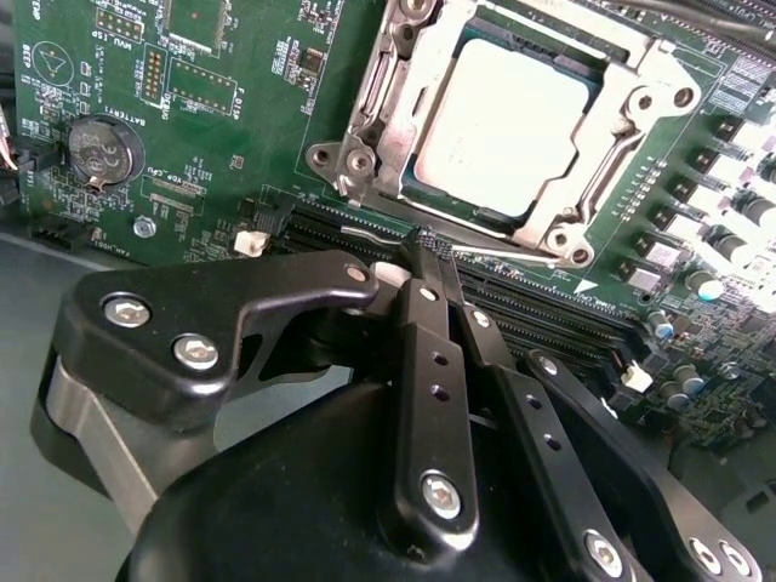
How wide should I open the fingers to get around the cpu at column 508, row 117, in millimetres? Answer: 44 millimetres
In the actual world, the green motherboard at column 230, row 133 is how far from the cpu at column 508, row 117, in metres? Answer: 0.086 metres
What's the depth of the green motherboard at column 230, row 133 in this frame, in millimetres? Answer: 152 millimetres
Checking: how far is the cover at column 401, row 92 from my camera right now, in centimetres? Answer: 13.7 centimetres
